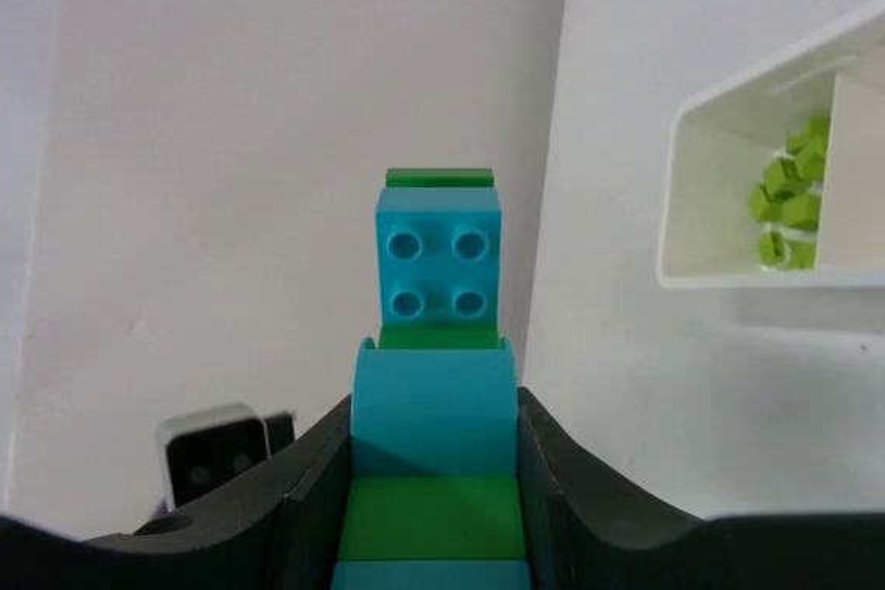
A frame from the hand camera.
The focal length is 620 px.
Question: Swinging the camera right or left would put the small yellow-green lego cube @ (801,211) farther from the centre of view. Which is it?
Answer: Left.

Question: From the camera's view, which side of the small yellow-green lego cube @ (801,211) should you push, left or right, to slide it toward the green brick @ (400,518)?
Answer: Right.

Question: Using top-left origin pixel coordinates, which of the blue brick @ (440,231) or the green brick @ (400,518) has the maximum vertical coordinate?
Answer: The green brick.

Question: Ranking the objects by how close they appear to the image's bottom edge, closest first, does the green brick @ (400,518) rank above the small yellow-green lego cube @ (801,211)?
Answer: Yes.

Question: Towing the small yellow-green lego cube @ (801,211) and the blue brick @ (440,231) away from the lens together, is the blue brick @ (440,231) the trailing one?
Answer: Yes.

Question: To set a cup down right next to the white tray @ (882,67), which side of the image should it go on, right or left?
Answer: Right.

